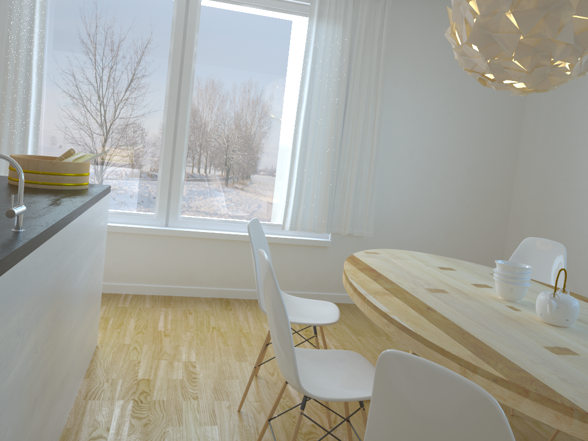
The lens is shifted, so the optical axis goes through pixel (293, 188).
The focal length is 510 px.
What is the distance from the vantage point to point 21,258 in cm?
129

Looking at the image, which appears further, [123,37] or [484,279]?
[123,37]

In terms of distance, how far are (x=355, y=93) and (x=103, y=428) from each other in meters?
3.02

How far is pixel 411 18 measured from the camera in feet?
14.2

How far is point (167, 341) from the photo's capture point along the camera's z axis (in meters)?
3.16

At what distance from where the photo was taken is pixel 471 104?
451 cm

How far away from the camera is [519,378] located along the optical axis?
136cm

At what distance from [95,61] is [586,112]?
12.5 ft

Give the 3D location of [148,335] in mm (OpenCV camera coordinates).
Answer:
(-924, 934, 3225)

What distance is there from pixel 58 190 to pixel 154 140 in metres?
1.64

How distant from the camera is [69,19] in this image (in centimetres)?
383

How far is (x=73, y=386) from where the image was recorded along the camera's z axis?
228cm

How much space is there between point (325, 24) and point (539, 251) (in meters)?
2.32

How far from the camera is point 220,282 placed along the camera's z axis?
13.7 ft

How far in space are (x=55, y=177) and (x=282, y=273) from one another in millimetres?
2237

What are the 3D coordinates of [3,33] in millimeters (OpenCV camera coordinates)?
(-2052, -1092, 3585)

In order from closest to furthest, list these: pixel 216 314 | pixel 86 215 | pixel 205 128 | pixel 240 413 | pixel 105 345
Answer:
pixel 86 215 < pixel 240 413 < pixel 105 345 < pixel 216 314 < pixel 205 128

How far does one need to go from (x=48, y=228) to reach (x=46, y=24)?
2843 mm

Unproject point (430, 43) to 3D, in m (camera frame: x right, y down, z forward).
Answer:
(1.17, -1.24, 4.37)

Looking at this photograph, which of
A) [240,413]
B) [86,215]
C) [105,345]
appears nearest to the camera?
[86,215]

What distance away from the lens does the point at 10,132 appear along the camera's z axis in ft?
11.9

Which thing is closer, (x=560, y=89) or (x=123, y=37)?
(x=123, y=37)

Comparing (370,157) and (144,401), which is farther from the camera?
(370,157)
